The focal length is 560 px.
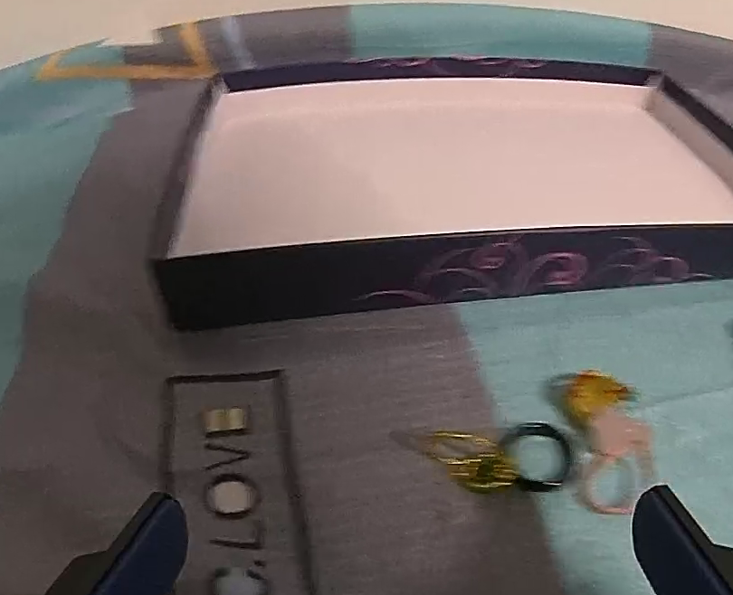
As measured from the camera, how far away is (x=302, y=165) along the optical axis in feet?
0.89

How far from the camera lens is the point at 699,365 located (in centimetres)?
17.3

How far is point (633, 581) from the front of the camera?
120mm

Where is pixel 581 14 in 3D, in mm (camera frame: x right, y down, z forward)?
(171, -237, 392)

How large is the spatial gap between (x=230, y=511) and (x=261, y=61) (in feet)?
1.10

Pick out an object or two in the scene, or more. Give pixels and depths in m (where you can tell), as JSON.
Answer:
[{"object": "black ring", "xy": [537, 458]}, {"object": "shallow dark blue box", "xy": [495, 285], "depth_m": 0.195}]

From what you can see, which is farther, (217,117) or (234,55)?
(234,55)

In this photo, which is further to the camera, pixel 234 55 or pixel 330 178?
pixel 234 55

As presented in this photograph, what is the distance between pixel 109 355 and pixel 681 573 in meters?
0.18

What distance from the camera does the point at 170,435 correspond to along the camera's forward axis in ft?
0.52

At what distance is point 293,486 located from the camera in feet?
0.48

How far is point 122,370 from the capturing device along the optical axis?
0.18 meters

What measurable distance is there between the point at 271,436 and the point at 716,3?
0.53 meters

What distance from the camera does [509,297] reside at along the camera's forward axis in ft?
0.66

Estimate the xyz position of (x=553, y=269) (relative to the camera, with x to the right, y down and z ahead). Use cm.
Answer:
(6.7, -1.1, 19.3)

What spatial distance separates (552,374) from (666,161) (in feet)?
0.62

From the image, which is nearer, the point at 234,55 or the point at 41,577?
the point at 41,577

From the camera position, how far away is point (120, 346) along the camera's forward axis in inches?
7.26
